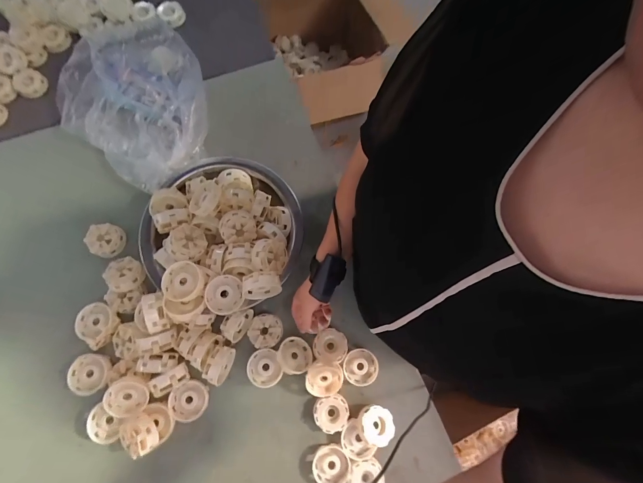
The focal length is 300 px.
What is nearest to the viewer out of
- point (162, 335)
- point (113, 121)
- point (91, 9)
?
point (162, 335)

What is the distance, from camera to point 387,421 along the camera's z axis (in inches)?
22.22

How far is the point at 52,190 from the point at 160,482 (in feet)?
2.213

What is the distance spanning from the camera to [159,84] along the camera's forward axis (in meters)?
0.669

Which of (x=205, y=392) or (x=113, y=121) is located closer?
(x=205, y=392)

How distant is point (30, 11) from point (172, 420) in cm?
99.4

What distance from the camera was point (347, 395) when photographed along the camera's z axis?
60.2cm

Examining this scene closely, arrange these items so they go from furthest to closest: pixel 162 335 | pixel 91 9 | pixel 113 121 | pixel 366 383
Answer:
pixel 91 9 → pixel 113 121 → pixel 366 383 → pixel 162 335

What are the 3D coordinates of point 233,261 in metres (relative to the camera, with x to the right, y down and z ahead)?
(-0.159, 0.037, 0.546)

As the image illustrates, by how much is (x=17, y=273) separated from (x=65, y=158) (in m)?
0.302

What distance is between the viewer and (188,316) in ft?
1.695

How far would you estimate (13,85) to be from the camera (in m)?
0.686

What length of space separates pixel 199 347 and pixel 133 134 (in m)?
0.486

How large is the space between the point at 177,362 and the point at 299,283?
0.269 metres

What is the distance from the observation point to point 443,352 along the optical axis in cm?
28.3

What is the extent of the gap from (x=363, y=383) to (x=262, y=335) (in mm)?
221

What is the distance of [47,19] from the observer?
72.7cm

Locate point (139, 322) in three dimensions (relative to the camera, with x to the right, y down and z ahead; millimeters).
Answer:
(-338, 151, 561)

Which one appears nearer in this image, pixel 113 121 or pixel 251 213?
pixel 251 213

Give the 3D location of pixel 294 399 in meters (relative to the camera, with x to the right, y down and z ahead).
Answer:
(-0.053, 0.310, 0.595)

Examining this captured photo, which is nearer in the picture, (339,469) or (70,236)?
(339,469)

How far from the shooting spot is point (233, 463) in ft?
1.850

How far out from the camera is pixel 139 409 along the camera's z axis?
1.787 feet
